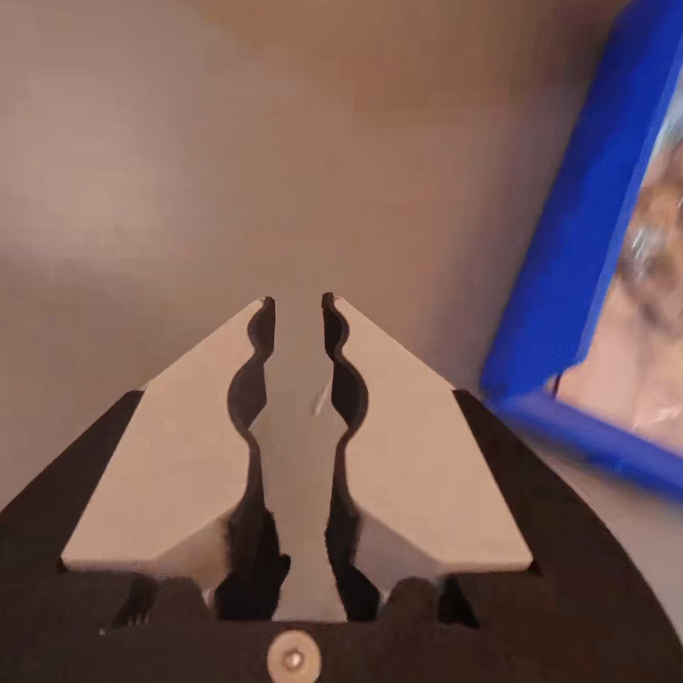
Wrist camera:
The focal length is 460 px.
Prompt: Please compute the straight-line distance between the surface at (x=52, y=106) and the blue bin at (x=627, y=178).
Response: 0.293 m

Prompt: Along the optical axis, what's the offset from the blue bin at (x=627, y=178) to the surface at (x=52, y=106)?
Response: 0.060 m

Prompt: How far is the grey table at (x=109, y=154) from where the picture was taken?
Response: 0.251 m

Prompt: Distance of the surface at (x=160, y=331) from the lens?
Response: 0.240 m

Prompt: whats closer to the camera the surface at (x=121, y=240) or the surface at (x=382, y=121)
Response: the surface at (x=121, y=240)

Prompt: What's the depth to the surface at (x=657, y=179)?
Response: 0.252 m

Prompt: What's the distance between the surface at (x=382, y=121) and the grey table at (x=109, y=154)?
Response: 0.163 m

